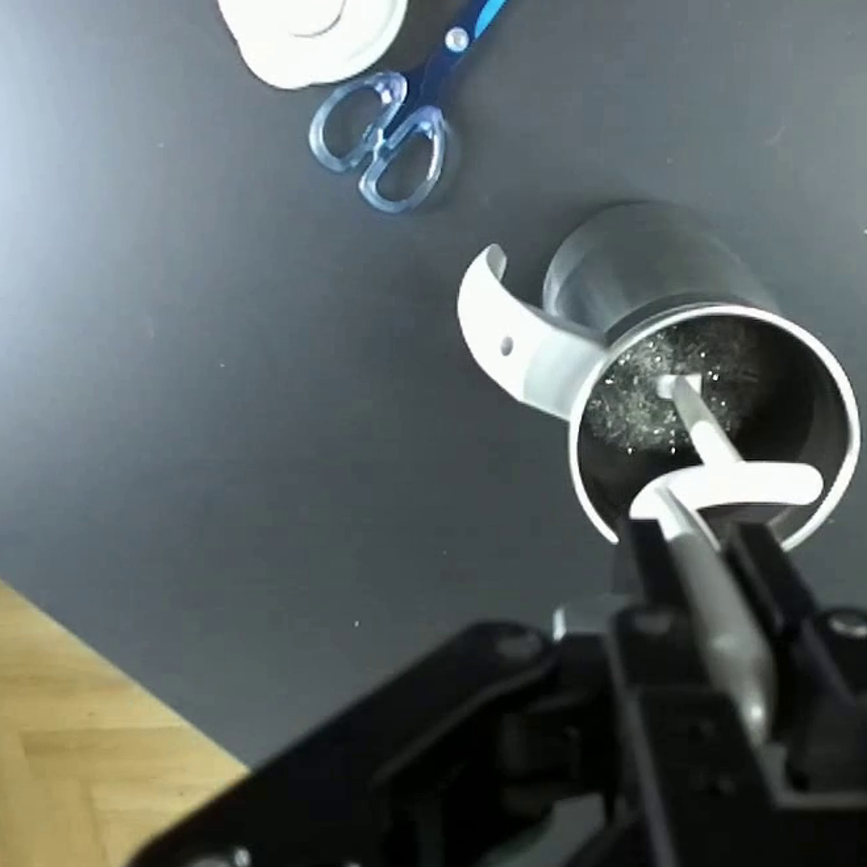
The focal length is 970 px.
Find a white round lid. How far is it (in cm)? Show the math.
Pixel: (312, 41)
Edges: (238, 44), (388, 44)
Size in pixels = 388 − 238 = 150 px
Actual size ≈ 7.0 cm
Depth = focal length × actual size ÷ size in pixels = 970 × 7.0 ÷ 150 = 45.3 cm
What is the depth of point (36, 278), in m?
0.50
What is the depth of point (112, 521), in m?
0.55
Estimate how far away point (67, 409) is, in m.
0.53
